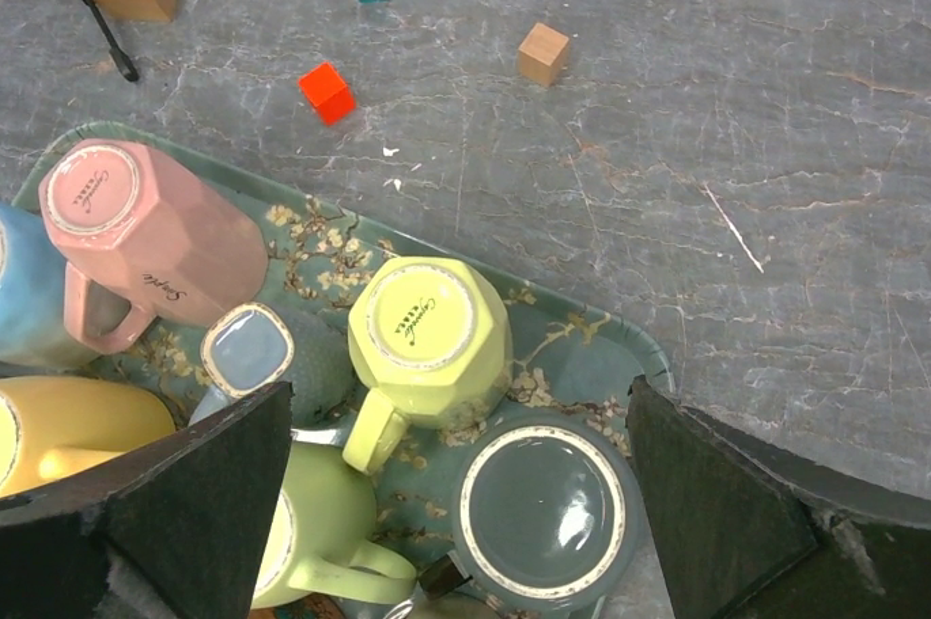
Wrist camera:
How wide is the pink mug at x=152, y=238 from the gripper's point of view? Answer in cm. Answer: Something like 9.9 cm.
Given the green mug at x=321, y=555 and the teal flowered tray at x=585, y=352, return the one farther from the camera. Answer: The teal flowered tray is further.
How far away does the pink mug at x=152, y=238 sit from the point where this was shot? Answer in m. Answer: Roughly 0.285 m.
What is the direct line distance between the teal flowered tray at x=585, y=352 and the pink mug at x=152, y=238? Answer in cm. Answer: My estimate is 24.4 cm.
